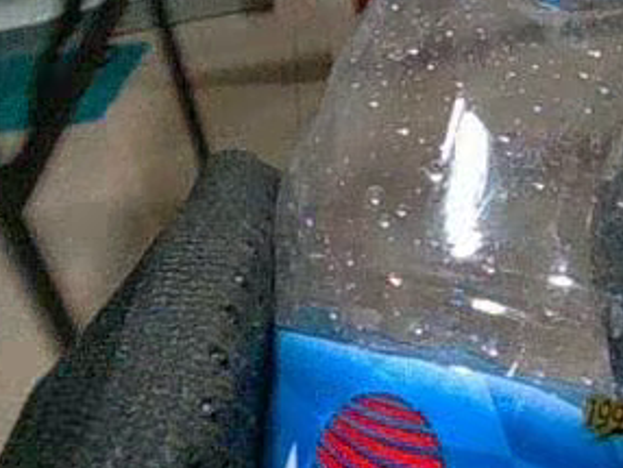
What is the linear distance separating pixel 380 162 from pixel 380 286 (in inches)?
0.44

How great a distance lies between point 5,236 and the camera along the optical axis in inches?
30.10

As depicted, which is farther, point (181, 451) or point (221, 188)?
point (221, 188)

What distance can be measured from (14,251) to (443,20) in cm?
74.4

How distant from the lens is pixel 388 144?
2.97 inches

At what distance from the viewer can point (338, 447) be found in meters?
0.069

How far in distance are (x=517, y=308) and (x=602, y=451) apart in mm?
12

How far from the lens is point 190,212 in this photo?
8.1 cm

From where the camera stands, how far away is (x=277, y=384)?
7.4cm

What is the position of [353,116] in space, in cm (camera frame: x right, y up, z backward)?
(0.4, 1.1, -7.9)

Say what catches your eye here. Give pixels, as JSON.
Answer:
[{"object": "clear plastic bottle", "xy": [499, 223]}]

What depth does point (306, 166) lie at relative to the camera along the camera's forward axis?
8.2 cm

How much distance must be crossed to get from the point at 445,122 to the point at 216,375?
0.092 feet

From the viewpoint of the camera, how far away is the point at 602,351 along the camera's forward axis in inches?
2.72

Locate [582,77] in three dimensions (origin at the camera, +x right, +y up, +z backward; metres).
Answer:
(0.024, 0.014, -0.075)

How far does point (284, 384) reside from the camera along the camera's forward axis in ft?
0.240
